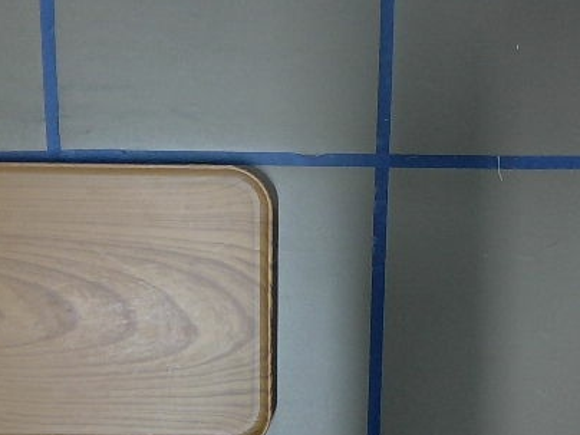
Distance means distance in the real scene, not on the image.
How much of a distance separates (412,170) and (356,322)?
12.5 cm

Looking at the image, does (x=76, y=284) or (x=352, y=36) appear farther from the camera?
(x=76, y=284)

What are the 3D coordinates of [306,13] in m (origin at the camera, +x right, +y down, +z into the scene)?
(0.012, -0.148, 0.480)

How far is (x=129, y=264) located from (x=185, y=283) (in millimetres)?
44

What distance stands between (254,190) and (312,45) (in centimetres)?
11.4

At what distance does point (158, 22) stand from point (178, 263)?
17.8cm

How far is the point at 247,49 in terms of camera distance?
1.591 ft

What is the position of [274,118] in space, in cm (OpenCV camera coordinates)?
(-1.1, -7.3, 49.2)

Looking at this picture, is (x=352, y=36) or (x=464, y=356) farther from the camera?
(x=464, y=356)

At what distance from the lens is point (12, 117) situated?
0.498 m

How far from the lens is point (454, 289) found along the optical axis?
1.662 feet

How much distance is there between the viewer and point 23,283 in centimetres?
51.5

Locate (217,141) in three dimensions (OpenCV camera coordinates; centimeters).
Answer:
(-5.4, -5.7, 49.6)

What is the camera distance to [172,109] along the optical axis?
0.493 meters

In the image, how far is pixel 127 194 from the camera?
1.648 ft

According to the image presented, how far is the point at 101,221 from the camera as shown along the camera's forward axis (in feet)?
1.660

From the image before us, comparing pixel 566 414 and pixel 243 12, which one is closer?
pixel 243 12

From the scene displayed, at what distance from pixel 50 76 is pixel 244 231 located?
18.1cm

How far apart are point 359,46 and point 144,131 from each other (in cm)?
17.0

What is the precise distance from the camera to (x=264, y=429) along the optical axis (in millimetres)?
523

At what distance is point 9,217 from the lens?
0.508m
